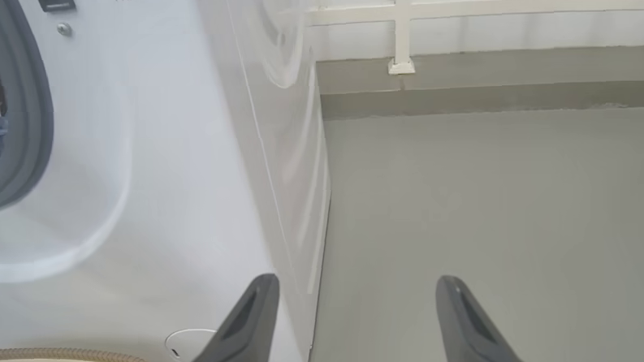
**How far is it from the surface at (401,165) over to the surface at (311,140)?
a. 258 mm b. 361 mm**
b.

**How far is it from the surface at (349,32) over to the surface at (49,333)?
a. 1077 mm b. 4405 mm c. 532 mm d. 2178 mm**
a.

**How far is it from the surface at (486,170) over to the surface at (296,233)?
a. 375 mm b. 1326 mm c. 870 mm d. 571 mm**
d.

**Can you tell how far the surface at (486,170) is from the camera?
a. 881 mm b. 1723 mm**
a.

**Please report the distance between the lens and the surface at (296,233).
a. 193 mm b. 474 mm c. 303 mm**
b.

